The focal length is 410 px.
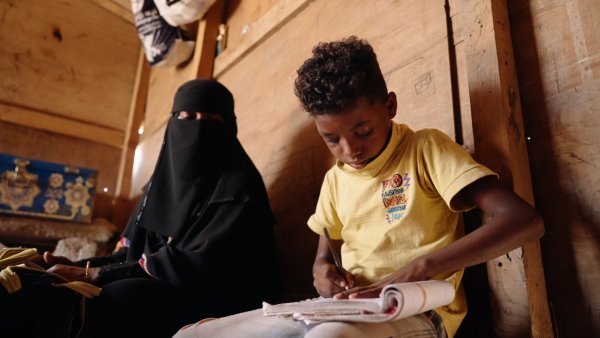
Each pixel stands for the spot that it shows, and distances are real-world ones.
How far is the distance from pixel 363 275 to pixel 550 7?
85cm

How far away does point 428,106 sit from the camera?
126 cm

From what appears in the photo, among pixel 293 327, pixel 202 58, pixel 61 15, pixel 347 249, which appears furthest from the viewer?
pixel 61 15

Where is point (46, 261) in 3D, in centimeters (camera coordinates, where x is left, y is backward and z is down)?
(103, -165, 38)

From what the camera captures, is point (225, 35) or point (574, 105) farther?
point (225, 35)

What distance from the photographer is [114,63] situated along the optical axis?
11.6 feet

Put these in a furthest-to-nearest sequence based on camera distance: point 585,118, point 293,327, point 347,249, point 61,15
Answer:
1. point 61,15
2. point 347,249
3. point 585,118
4. point 293,327

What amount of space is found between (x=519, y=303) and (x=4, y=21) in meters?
3.69

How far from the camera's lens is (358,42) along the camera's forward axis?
1.09 meters

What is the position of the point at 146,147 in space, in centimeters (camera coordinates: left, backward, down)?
(126, -332, -18)

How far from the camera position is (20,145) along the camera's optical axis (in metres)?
3.04

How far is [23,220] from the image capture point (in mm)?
2654

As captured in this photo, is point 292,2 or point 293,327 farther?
point 292,2

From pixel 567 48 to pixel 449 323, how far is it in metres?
0.73

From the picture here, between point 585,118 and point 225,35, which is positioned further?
point 225,35

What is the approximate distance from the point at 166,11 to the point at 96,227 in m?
1.57

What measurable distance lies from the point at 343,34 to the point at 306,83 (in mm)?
748

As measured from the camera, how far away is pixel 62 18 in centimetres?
330

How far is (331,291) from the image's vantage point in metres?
1.02

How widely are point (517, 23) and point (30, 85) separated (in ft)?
11.0

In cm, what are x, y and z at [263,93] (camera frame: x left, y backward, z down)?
(19, -215, -40)

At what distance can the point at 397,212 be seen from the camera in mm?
1002

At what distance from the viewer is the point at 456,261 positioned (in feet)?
2.61
